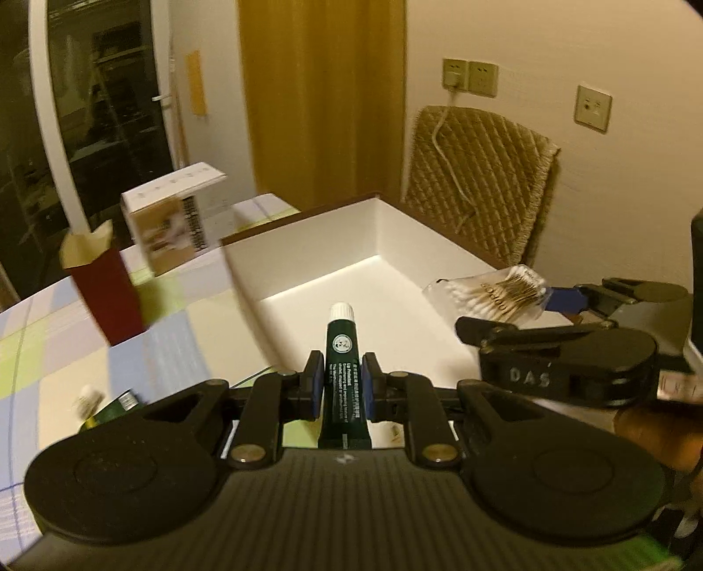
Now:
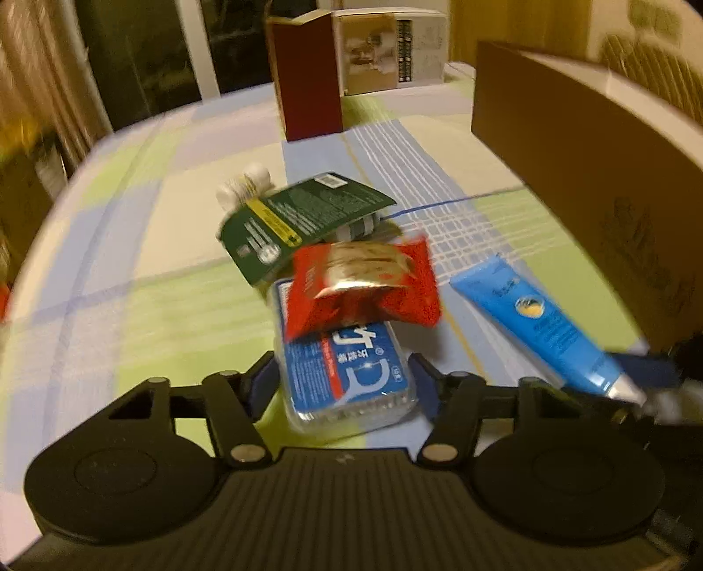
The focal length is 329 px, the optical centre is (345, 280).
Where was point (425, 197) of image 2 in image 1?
hidden
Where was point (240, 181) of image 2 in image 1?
[81, 402]
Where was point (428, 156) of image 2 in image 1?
[199, 352]
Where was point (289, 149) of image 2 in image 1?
[111, 357]
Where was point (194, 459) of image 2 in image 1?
on the gripper
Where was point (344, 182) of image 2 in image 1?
[134, 403]
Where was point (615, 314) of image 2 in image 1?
hidden
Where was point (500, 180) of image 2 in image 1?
[249, 366]
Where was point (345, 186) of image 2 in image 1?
[134, 407]
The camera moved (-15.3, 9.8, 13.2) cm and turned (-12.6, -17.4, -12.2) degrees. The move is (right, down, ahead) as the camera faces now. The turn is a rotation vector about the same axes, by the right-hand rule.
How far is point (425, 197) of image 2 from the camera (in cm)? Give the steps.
Same point in image 1: hidden, so can't triangulate
Estimated depth ≈ 26.4 cm
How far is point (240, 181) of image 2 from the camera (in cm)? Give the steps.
Same point in image 1: (81, 402)
Lens distortion: too large to triangulate
Estimated depth ≈ 26.0 cm
